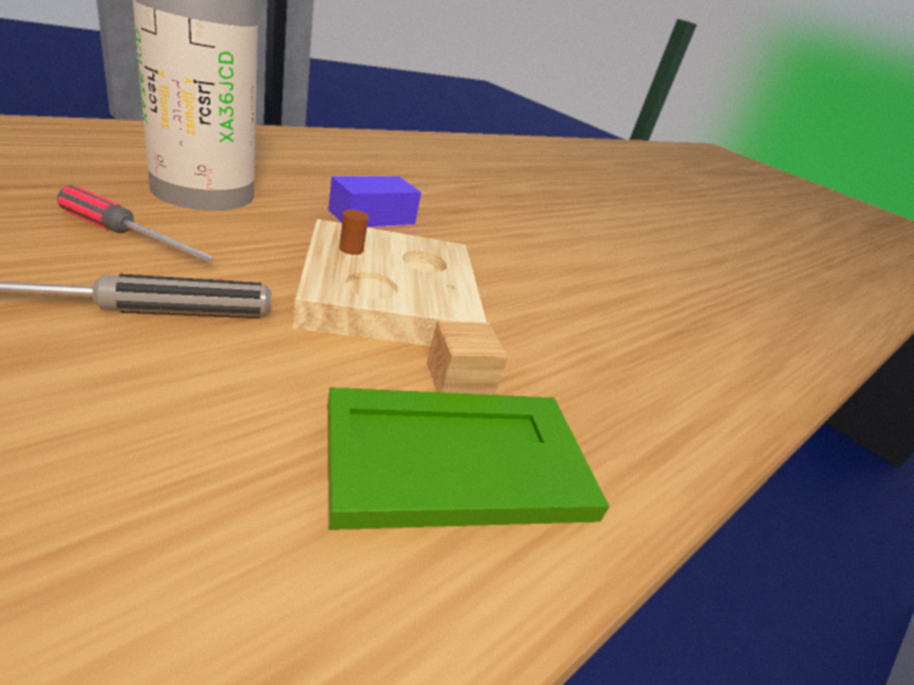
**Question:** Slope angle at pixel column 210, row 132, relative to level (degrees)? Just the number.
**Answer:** 90

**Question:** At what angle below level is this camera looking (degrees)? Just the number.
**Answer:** 33

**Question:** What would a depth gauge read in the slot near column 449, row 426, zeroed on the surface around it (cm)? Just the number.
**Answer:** 0.3

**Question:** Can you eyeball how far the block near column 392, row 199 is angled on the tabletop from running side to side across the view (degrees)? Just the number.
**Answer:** 37

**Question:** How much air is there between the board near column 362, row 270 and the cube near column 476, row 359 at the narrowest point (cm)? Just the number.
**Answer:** 1.2

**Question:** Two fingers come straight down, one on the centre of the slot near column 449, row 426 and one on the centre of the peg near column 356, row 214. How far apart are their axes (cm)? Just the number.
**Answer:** 14.7

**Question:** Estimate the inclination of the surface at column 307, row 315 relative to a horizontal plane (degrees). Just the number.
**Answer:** 90

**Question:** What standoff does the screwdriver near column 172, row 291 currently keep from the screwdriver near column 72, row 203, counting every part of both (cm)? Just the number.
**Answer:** 3.1

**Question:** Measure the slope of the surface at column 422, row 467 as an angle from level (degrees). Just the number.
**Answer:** 0

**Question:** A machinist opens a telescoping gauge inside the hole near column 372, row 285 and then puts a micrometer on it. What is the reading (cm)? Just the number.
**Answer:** 2.9

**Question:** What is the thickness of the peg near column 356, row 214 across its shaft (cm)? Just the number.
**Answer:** 1.5

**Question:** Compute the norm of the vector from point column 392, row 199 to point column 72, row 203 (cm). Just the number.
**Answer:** 19.9

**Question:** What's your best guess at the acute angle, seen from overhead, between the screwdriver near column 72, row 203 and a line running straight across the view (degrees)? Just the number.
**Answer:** 22

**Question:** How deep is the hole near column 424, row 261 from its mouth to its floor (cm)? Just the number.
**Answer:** 0.8

